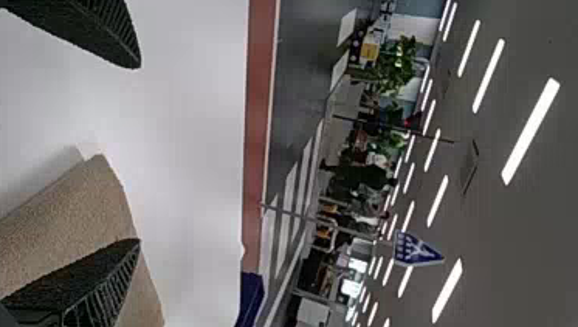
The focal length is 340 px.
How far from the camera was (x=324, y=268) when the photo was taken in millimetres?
9032

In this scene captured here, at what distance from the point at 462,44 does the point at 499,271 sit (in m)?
5.724

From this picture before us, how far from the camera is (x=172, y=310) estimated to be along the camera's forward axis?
1.851 ft

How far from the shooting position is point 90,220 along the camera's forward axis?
1.014ft

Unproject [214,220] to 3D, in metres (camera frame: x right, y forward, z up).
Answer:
(-0.144, 0.643, -0.110)

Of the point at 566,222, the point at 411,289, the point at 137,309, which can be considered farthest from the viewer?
the point at 411,289

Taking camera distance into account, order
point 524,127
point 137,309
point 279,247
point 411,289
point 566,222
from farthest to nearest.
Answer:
point 411,289
point 279,247
point 524,127
point 566,222
point 137,309

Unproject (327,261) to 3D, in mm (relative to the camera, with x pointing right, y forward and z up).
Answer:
(1019, 9097, -2606)

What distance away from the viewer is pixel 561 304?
9.389ft

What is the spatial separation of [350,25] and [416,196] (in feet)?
13.905

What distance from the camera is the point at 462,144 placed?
602.6cm

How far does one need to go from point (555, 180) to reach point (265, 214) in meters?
2.966

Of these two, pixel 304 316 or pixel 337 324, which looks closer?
pixel 304 316

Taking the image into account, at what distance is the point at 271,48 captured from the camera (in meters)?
2.980

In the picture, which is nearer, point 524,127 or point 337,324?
point 524,127

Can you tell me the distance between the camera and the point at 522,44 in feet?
15.117

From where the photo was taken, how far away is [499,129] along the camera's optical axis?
4680mm

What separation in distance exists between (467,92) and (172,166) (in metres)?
7.130

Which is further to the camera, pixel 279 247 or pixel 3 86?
pixel 279 247

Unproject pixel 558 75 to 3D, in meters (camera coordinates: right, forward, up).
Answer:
(2.783, 3.535, 0.916)

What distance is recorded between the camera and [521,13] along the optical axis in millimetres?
4935

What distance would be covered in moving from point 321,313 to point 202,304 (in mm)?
7665

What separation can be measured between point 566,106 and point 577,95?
149 mm
